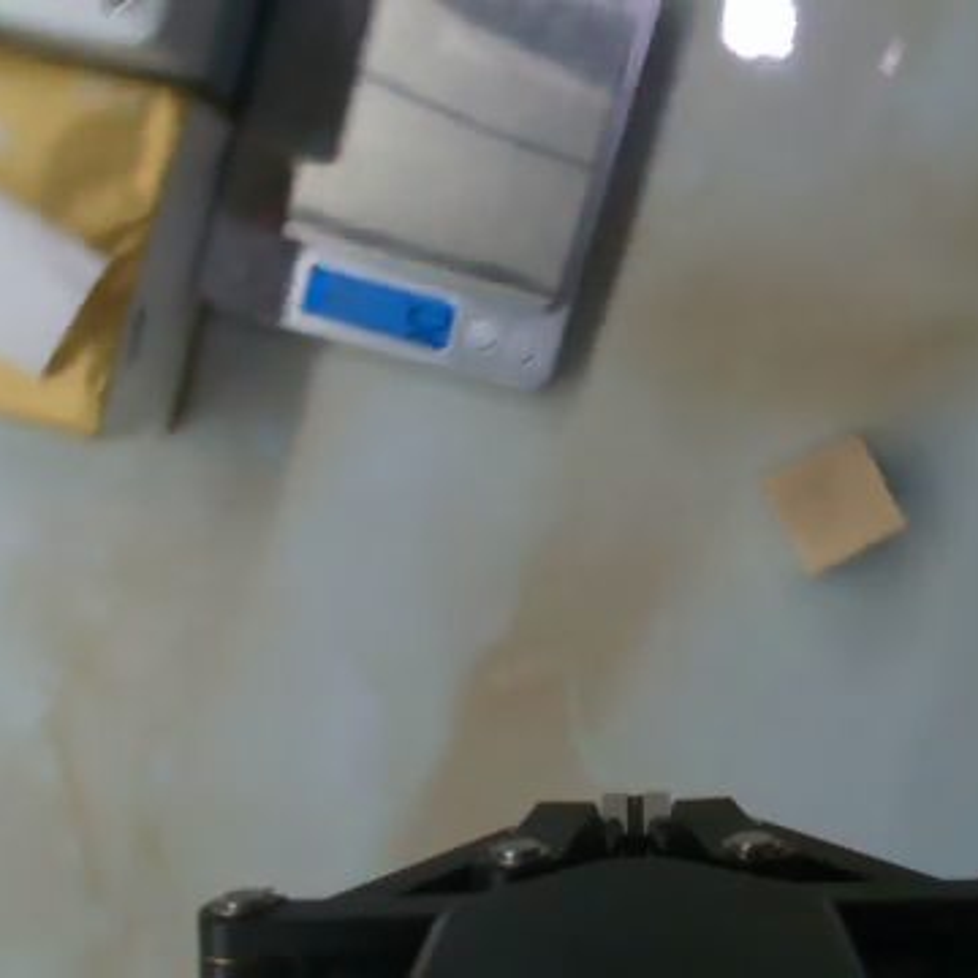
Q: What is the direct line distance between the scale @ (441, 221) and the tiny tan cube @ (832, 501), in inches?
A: Close to 5.4 in.
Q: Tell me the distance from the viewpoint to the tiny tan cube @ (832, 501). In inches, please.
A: Somewhere near 13.7 in.
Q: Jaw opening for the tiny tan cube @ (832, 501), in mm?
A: Just about 30 mm.
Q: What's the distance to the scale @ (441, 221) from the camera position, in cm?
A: 35.0 cm from the camera.
